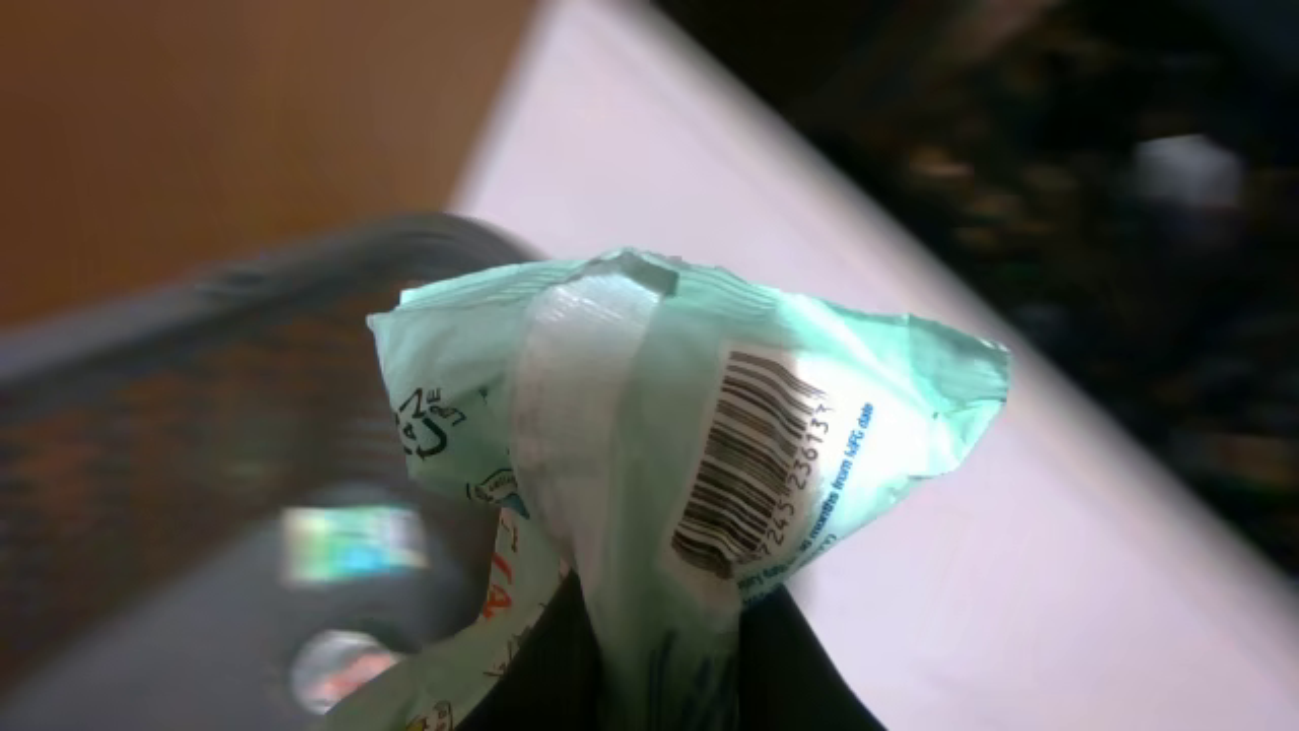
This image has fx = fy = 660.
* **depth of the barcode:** 7.7 centimeters
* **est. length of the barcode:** 2.6 centimeters
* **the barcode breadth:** 1.0 centimeters
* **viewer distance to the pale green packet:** 7.9 centimeters
